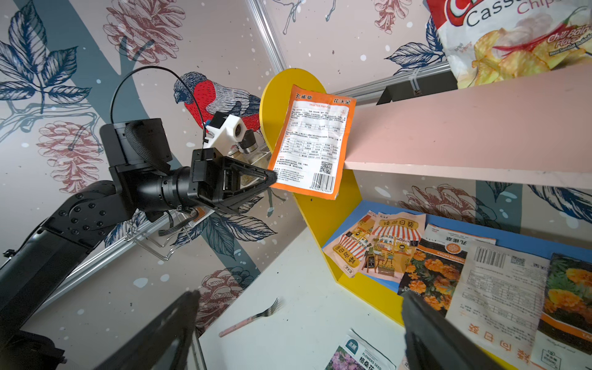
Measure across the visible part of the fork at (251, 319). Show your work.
Actual size: about 17.0 cm
Edge pixels: (229, 333), (278, 304)
Size in the image = sqrt((278 - 229)^2 + (333 - 304)^2) = 57 px
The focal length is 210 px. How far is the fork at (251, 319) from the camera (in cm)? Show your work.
Distance from the camera = focal length * actual size / size in the image = 210 * 17.0 / 57 = 62.6 cm
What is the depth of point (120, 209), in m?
0.27
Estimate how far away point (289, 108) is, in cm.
34.8
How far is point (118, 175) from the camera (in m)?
0.27
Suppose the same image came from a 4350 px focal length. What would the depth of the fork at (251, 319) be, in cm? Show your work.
Distance from the camera = focal length * actual size / size in the image = 4350 * 17.0 / 57 = 1297.4 cm
